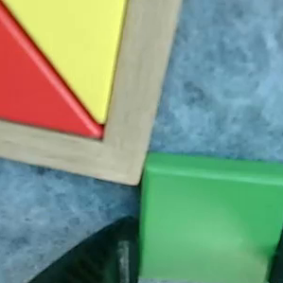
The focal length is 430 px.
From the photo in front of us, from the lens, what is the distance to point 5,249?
126mm

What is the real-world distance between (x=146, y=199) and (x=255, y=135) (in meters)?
0.03

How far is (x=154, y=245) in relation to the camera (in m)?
0.11

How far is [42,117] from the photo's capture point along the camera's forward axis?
0.09 metres

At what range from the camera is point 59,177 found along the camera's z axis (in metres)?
0.11

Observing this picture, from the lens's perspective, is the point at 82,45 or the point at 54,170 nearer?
the point at 82,45

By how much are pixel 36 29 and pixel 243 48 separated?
0.04 meters

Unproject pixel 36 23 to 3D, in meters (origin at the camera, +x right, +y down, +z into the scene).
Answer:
(-0.020, -0.023, 0.084)

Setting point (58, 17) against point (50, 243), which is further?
point (50, 243)

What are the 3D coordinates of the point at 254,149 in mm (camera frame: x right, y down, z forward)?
(27, 2, 100)

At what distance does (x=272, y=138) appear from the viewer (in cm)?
9.8

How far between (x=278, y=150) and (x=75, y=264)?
0.178ft

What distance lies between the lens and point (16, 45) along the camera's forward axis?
0.09 meters

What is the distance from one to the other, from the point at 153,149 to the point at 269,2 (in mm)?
42

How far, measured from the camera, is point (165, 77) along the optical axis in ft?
0.31

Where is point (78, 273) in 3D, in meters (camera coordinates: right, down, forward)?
(-0.014, 0.029, 0.096)

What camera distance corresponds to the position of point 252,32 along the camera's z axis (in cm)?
8.8

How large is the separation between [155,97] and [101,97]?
0.01 metres

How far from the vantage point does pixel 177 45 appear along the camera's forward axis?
0.09m

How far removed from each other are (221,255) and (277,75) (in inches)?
1.89
